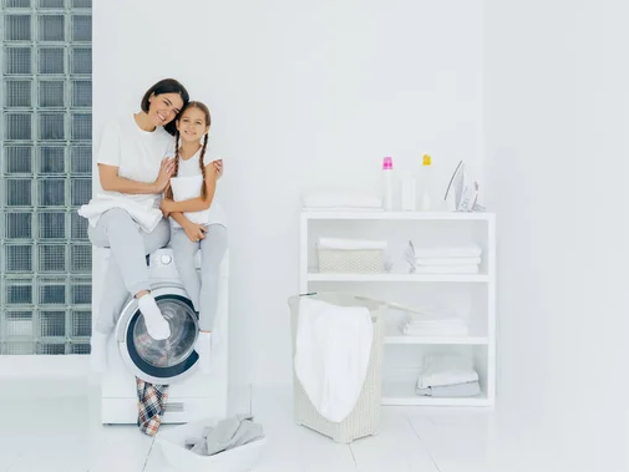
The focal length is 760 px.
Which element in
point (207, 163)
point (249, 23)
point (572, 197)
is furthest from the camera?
point (249, 23)

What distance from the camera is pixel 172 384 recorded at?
2.78 metres

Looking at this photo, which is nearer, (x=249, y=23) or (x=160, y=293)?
(x=160, y=293)

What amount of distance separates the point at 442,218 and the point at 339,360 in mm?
917

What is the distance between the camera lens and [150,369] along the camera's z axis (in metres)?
2.71

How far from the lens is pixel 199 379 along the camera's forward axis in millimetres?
2810

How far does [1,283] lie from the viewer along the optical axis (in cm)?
357

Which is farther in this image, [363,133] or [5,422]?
[363,133]

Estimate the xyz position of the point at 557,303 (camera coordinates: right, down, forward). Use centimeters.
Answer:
(81, 22, 254)

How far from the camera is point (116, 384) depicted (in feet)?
9.14

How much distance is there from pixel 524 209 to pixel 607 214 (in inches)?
29.5

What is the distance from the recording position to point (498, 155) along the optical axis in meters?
3.24

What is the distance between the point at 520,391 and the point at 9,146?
2518 mm

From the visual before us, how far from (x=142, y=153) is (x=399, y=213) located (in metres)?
1.07

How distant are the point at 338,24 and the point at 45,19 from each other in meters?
1.36

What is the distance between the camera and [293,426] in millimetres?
2822

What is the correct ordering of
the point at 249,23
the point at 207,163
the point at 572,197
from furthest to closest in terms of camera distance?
the point at 249,23, the point at 207,163, the point at 572,197

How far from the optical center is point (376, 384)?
8.89 ft

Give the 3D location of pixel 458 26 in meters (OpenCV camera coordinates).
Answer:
(0.66, -0.96, 3.51)

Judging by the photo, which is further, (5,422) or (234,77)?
(234,77)

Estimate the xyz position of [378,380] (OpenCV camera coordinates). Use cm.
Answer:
(23, 52, 272)

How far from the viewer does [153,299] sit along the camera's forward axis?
262 centimetres

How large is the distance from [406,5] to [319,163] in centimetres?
83
